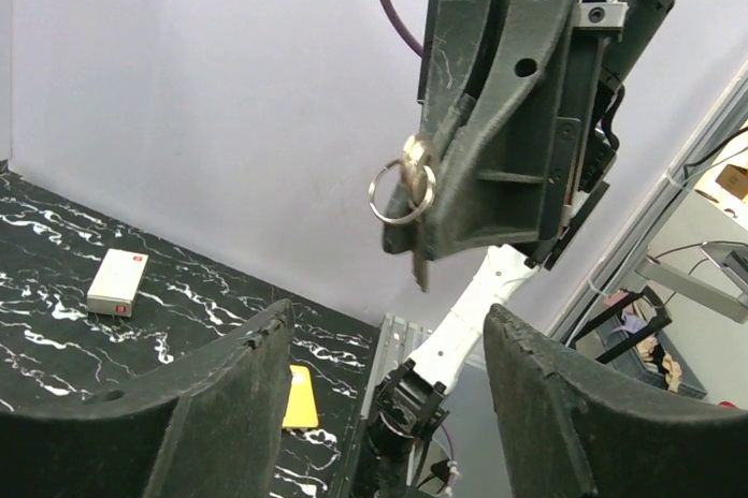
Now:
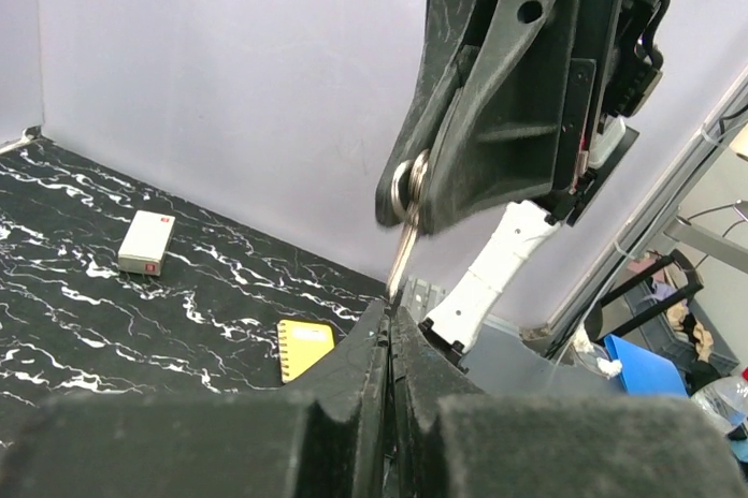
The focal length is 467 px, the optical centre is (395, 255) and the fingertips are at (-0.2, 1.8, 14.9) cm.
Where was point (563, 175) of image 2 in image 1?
[549, 225]
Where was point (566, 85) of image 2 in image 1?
[553, 140]
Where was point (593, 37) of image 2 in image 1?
[577, 98]
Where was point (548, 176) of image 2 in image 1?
[534, 225]
